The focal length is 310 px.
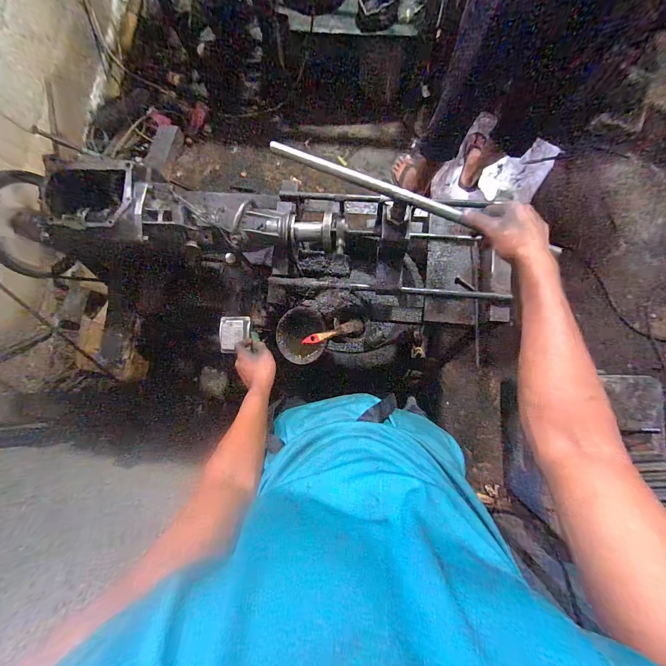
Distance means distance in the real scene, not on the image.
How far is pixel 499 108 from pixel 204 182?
134.0 centimetres

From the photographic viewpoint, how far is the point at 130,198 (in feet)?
2.05

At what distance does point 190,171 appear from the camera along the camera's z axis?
153.7cm

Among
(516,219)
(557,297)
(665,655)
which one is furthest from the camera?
(516,219)

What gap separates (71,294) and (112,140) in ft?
2.52

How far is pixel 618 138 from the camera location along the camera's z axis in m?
1.34

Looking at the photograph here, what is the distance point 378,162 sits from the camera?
145.8 cm

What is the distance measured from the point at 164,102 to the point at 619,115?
6.770ft

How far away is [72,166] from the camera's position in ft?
2.08

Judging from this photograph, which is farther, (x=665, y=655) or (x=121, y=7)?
(x=121, y=7)

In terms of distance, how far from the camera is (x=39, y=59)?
1271 millimetres

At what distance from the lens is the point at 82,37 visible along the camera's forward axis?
1.42 meters

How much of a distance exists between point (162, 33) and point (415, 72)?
116.8 centimetres

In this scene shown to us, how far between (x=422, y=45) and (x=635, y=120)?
0.95 meters

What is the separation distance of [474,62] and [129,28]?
64.30 inches

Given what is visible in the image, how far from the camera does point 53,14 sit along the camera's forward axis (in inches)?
51.19

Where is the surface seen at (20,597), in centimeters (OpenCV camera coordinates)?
(-58.9, 49.9, 58.8)

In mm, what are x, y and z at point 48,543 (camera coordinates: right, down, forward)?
(-670, 496, 734)

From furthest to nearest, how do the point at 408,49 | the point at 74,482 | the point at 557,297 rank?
1. the point at 408,49
2. the point at 74,482
3. the point at 557,297

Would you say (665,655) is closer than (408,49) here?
Yes

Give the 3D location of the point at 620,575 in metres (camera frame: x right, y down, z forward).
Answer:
(0.207, 0.175, 0.224)

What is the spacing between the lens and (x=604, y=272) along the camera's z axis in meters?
1.39

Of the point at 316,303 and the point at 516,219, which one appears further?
the point at 316,303
